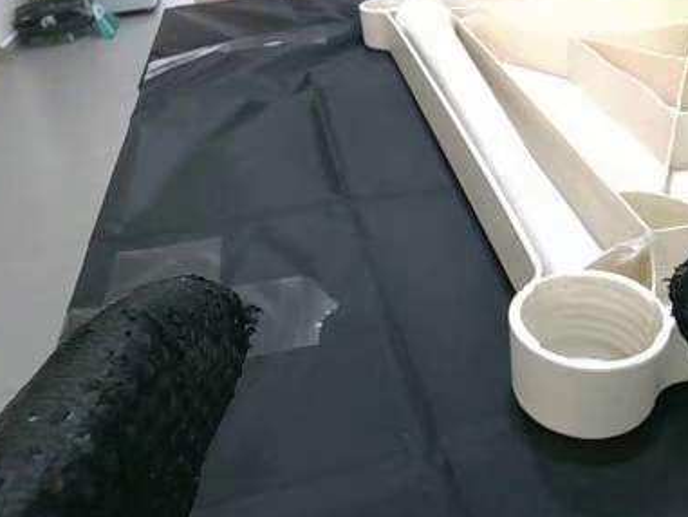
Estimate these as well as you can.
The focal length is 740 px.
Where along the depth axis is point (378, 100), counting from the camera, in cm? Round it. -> It's 55 centimeters away.
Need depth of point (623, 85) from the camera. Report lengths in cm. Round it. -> Depth: 44 centimeters.
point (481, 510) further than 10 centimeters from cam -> Yes.
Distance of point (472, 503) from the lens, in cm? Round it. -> The camera is 24 centimeters from point (472, 503).
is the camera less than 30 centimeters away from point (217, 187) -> No.
